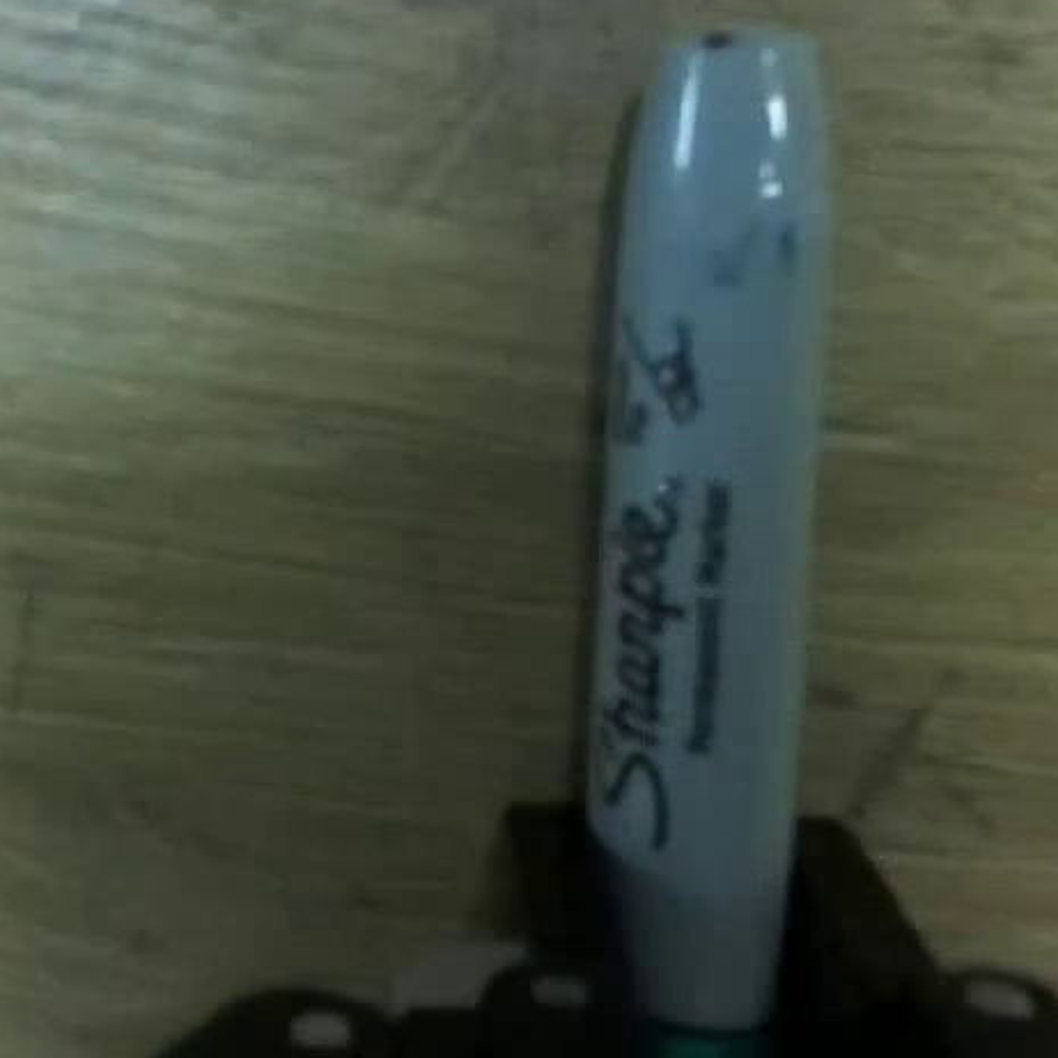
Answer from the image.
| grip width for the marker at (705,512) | 18 mm. |
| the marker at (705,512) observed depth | 143 mm. |
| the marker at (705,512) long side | 86 mm. |
